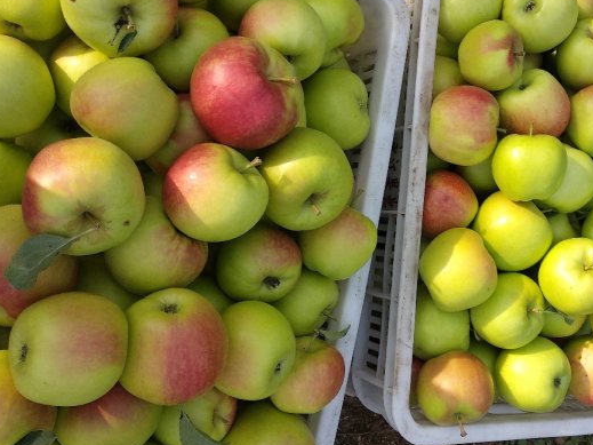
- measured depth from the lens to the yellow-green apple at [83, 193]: 51.2 cm
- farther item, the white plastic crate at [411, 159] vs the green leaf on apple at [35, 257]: the white plastic crate
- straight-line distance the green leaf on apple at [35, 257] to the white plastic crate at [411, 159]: 32.9 cm
